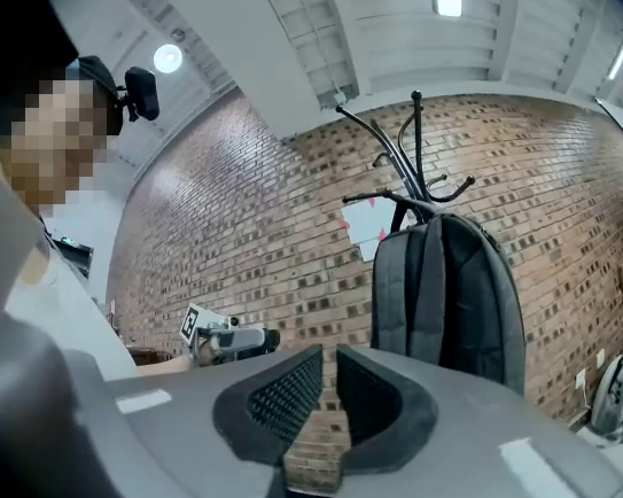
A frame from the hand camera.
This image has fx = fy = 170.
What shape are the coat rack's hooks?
Curved, with rounded tips
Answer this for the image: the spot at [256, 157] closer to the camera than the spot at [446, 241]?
No.
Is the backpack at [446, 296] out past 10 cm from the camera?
Yes.
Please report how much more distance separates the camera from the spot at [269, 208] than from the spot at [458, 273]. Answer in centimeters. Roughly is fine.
Around 91 cm.
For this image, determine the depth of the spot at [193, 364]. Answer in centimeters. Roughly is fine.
Around 22 cm.
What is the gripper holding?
Nothing, it appears empty
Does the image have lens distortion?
Yes, wide-angle fisheye distortion
